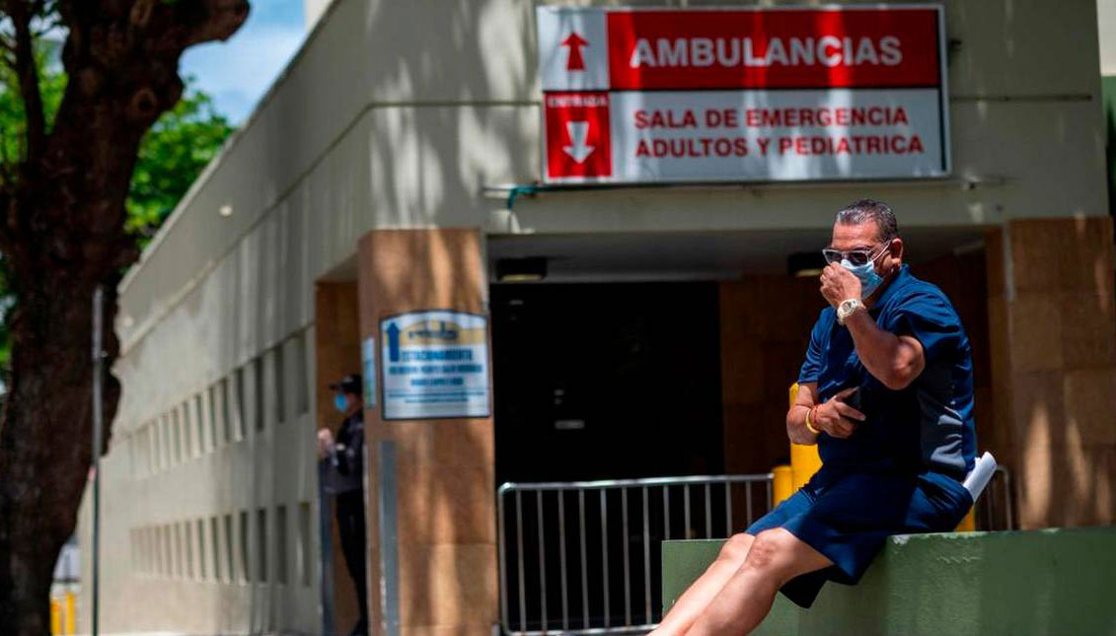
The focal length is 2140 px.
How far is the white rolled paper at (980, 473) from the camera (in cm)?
679.7
